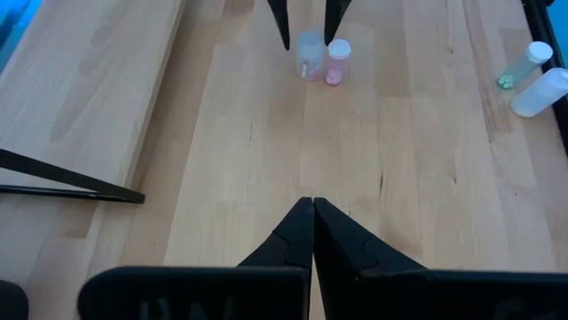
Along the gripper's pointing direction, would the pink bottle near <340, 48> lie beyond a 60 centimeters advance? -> No.
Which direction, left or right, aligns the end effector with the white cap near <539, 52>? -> right
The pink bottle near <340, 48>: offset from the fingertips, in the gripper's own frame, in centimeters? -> right by 5.3, up by 6.7, forward by 27.1
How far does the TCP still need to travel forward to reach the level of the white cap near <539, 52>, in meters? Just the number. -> 0.266
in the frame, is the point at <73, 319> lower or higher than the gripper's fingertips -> Lower.
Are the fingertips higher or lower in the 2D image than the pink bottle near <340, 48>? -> Lower.
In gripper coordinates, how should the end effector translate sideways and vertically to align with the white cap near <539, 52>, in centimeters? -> right by 28.8, up by 6.2
